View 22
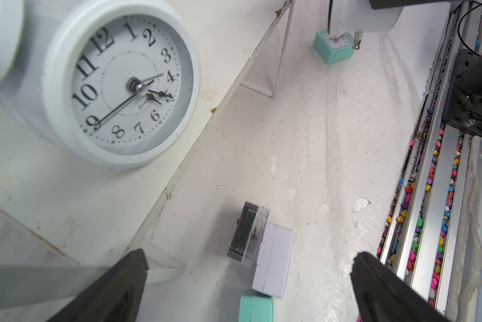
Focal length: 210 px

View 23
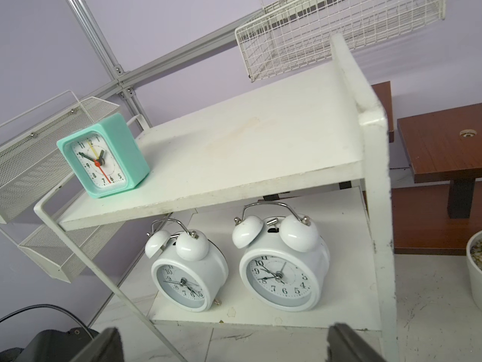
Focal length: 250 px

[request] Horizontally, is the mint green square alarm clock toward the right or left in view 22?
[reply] Right
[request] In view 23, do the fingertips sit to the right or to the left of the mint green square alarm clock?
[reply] Right
